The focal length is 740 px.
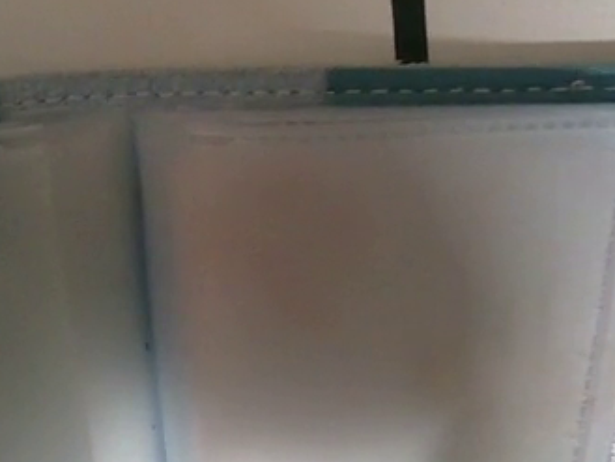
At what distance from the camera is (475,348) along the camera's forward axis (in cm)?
9.9

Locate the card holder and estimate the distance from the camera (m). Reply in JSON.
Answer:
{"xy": [402, 376], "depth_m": 0.099}

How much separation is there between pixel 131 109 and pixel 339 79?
2.5 cm

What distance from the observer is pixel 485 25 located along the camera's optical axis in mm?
94

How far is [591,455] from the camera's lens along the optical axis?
106 mm

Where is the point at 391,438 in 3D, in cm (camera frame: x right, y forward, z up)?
(1.2, 10.1, -2.9)

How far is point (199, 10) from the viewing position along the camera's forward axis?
0.307ft

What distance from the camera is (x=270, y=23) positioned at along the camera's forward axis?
0.094m

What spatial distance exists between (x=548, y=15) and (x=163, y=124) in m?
0.048

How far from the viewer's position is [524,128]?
93mm

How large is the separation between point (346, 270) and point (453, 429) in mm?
29

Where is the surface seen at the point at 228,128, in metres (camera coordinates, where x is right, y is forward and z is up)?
(-0.009, 0.087, 0.012)

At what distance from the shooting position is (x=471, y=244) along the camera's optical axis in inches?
3.76

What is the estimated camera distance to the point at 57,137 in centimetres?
8.8
